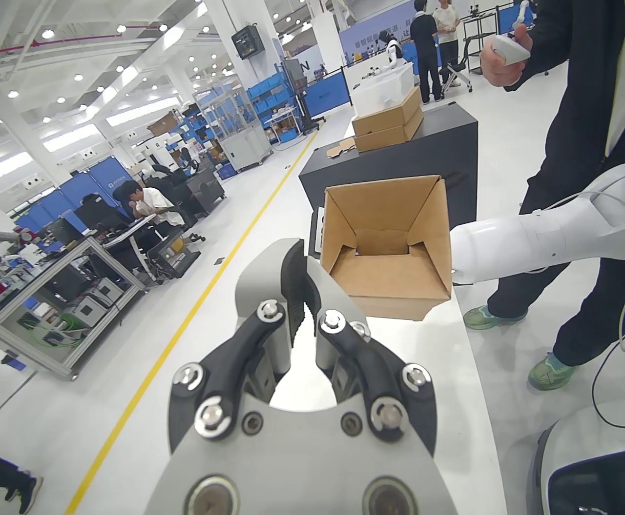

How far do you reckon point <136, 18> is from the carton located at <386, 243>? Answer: 23.9ft
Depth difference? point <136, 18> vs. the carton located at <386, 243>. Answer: 13.2ft
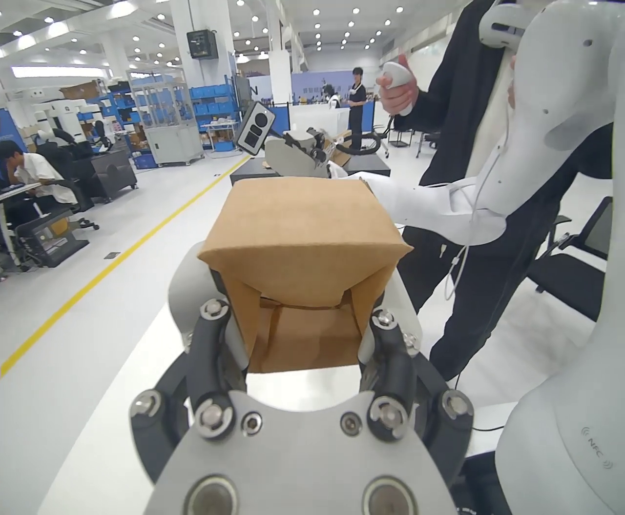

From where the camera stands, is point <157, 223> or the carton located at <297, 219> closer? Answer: The carton located at <297, 219>
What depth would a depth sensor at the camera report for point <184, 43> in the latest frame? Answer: 14.7ft
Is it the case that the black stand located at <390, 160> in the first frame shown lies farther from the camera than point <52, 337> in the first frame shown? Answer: No
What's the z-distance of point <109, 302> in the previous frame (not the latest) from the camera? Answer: 8.3ft
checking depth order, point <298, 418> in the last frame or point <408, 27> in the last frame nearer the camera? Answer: Point <298, 418> in the last frame
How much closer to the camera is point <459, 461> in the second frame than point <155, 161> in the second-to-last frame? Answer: 12.3ft
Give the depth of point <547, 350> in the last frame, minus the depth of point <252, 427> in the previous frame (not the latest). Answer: 3.8ft
